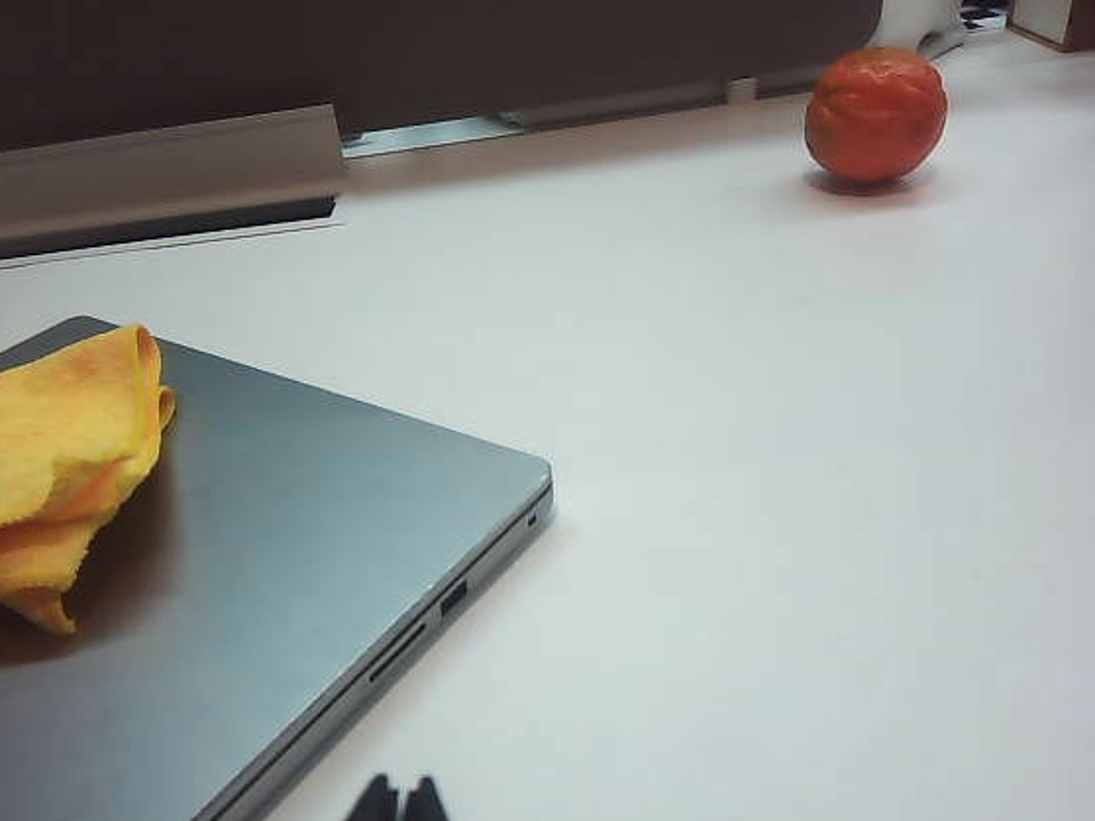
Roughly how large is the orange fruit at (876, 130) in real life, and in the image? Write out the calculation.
Real size ≈ 7.4 cm
Endpoints: (876, 48), (876, 181)
Size in the image = 181 - 48 = 133 px
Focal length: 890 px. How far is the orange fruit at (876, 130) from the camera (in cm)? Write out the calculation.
Distance from the camera = focal length * real size / size in the image = 890 * 7.4 / 133 = 49.5 cm
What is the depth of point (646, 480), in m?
0.343
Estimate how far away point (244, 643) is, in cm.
27.1
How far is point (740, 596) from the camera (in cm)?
28.8
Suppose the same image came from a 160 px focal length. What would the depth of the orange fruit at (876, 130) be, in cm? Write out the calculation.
Distance from the camera = focal length * real size / size in the image = 160 * 7.4 / 133 = 8.9 cm
